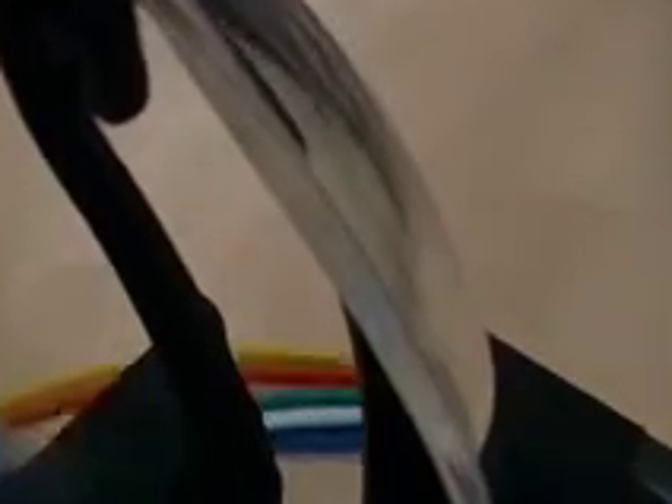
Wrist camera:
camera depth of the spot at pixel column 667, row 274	34 cm
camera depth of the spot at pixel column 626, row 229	36 cm
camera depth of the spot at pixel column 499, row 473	8 cm
